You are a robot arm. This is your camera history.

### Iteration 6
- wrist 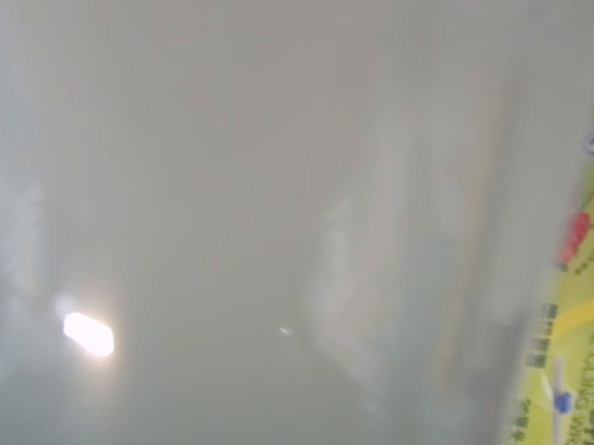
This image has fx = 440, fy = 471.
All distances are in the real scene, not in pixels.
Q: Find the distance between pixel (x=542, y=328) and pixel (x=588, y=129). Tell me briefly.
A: Looks like 4.6cm.
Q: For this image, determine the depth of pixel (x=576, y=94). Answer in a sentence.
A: The camera is 11.1cm from pixel (x=576, y=94).

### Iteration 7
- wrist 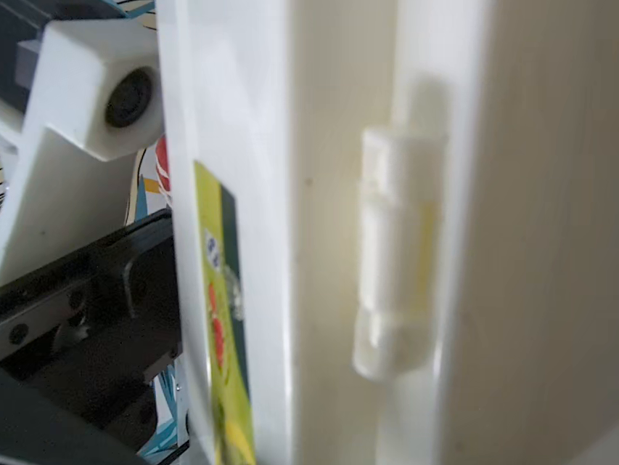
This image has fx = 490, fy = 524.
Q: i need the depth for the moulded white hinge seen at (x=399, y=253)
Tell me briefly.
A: Maybe 6.1cm.
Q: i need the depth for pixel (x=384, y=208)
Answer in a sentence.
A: That's 6.0cm.

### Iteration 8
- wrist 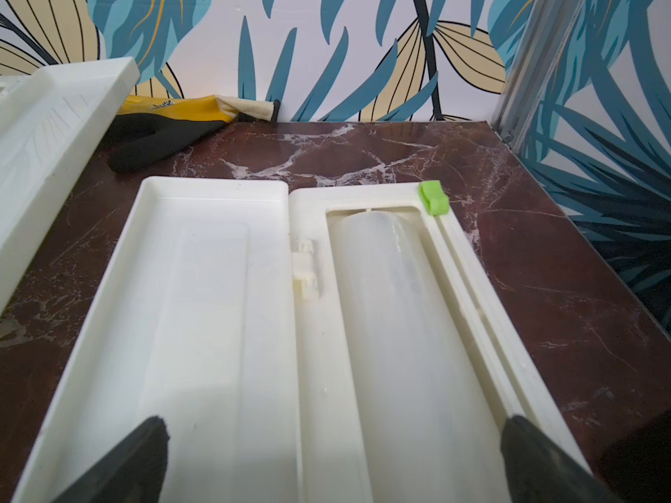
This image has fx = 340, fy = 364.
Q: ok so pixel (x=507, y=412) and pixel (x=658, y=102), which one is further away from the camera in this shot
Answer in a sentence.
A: My answer is pixel (x=658, y=102).
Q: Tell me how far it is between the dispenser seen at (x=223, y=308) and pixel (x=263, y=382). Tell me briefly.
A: Around 3.5cm.
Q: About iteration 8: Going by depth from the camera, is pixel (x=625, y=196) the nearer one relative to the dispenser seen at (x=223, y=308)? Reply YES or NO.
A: NO
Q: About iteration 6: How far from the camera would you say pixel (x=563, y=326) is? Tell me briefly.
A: About 12.9cm.
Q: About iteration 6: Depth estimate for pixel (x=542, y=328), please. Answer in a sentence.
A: The camera is 12.9cm from pixel (x=542, y=328).
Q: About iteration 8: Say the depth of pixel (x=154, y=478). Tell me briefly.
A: About 8.6cm.
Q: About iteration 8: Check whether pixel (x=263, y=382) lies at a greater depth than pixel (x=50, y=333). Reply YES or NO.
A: NO
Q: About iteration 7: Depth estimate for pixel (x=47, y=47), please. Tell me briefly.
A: Around 13.0cm.
